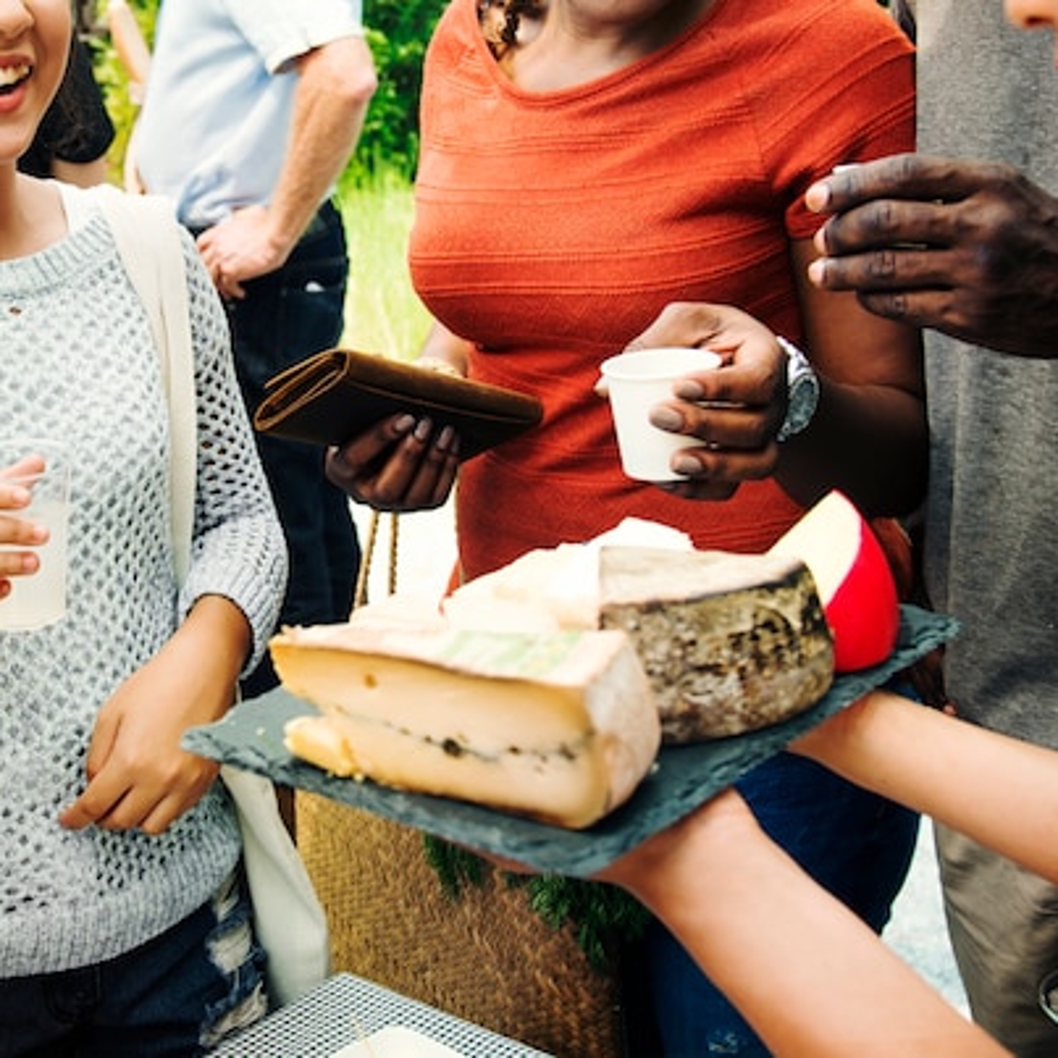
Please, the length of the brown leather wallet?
Estimated 0.6 feet.

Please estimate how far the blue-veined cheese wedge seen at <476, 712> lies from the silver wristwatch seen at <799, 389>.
Estimated: 1.3 feet.

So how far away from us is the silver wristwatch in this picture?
It's about 4.5 feet away.

